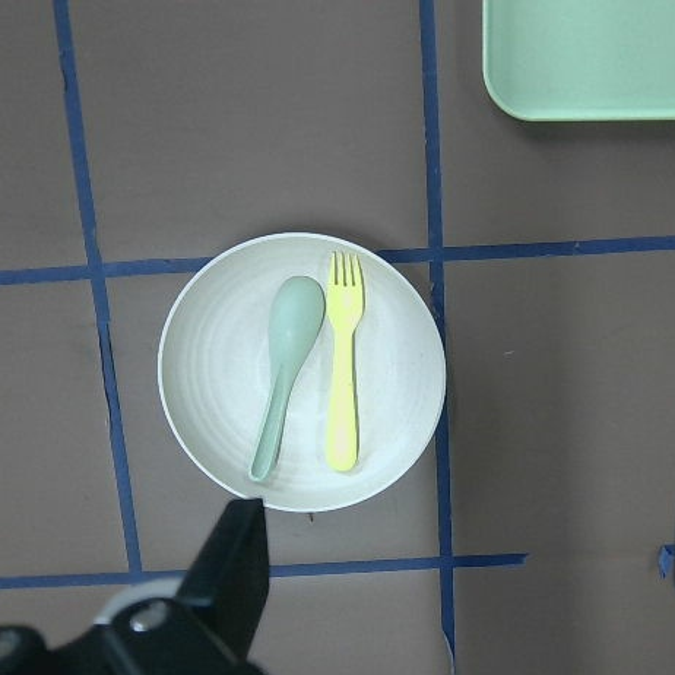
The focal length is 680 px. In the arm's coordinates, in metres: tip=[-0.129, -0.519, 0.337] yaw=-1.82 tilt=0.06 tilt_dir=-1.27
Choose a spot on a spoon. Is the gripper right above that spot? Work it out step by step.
Spoon: pixel (297, 313)
Going straight down, the gripper lands at: (423, 324)
Offset right in the picture ≈ -0.087 m
Offset up in the picture ≈ 0.009 m
Picture right, in the arm's axes = (cos(yaw), sin(yaw)) = (cos(-1.82), sin(-1.82)) = (-0.247, -0.969)
Picture up, in the arm's axes = (-sin(yaw), cos(yaw)) = (0.969, -0.247)
Move = offset right * picture right + offset up * picture up = -0.087 * (-0.247, -0.969) + 0.009 * (0.969, -0.247) = (0.030, 0.082) m
Goal = tip + move = (-0.129, -0.519) + (0.030, 0.082) = (-0.099, -0.437) m
Distance to move = sqrt(0.030^2 + 0.082^2) = 0.087 m
Lined up (within 0.02 m)? 0.087 >= 0.02, so no
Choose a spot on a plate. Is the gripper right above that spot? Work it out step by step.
Plate: pixel (212, 368)
Going straight down, the gripper lands at: (423, 324)
Offset right in the picture ≈ -0.152 m
Offset up in the picture ≈ -0.031 m
Picture right, in the arm's axes = (cos(yaw), sin(yaw)) = (cos(-1.82), sin(-1.82)) = (-0.247, -0.969)
Picture up, in the arm's axes = (-sin(yaw), cos(yaw)) = (0.969, -0.247)
Move = offset right * picture right + offset up * picture up = -0.152 * (-0.247, -0.969) + (-0.031) * (0.969, -0.247) = (0.008, 0.155) m
Goal = tip + move = (-0.129, -0.519) + (0.008, 0.155) = (-0.121, -0.364) m
Distance to move = sqrt(0.008^2 + 0.155^2) = 0.155 m
Lined up (within 0.02 m)? 0.155 >= 0.02, so no
